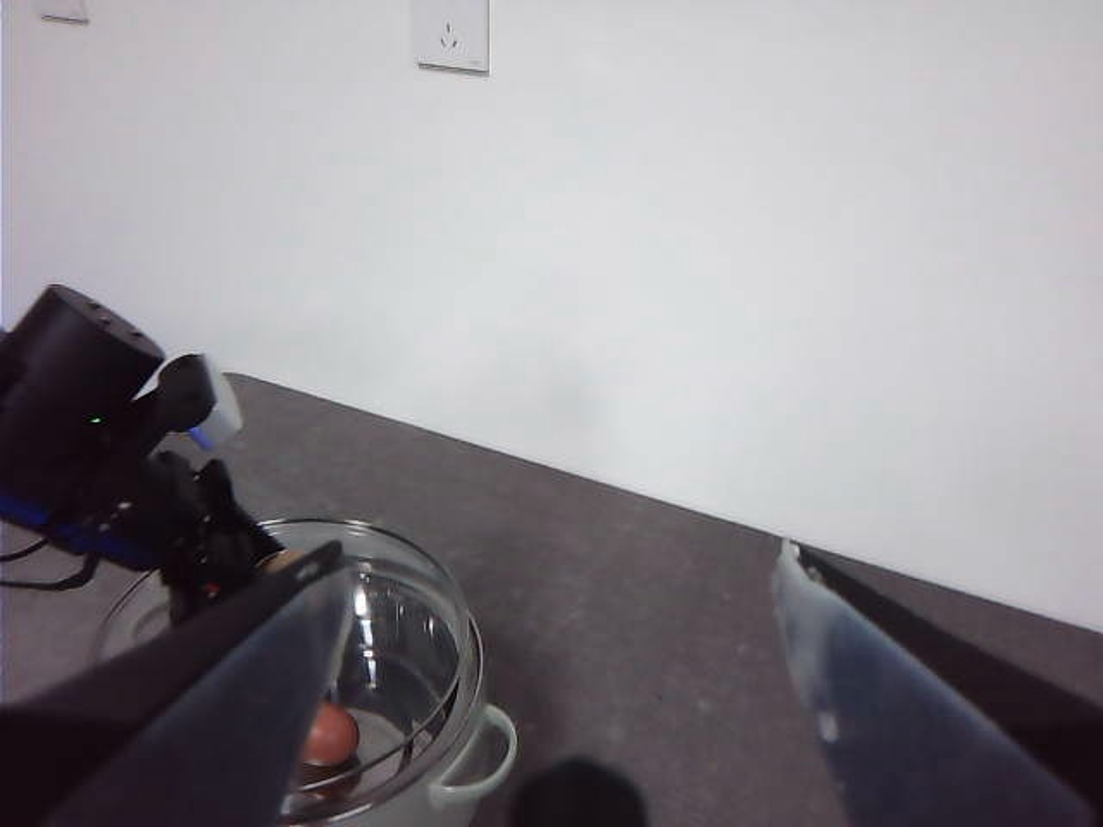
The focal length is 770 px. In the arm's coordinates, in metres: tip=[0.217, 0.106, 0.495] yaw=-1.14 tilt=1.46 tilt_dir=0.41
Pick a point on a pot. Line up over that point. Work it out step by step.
Pot: at (469, 762)
Spot straight below the gripper: below the picture
Gap right in the picture ≈ -0.017 m
Gap up in the picture ≈ 0.236 m
Picture right, in the arm's axes = (cos(yaw), sin(yaw)) = (cos(-1.14), sin(-1.14)) = (0.418, -0.909)
Picture up, in the arm's axes = (-sin(yaw), cos(yaw)) = (0.909, 0.418)
Move = gap right × picture right + gap up × picture up = -0.017 × (0.418, -0.909) + 0.236 × (0.909, 0.418) = (0.207, 0.114) m
New position = tip + move = (0.217, 0.106) + (0.207, 0.114) = (0.424, 0.220) m
Distance to move = √(0.207² + 0.114²) = 0.236 m
Lined up before moving (within 0.02 m)? 0.236 ≥ 0.02, so no
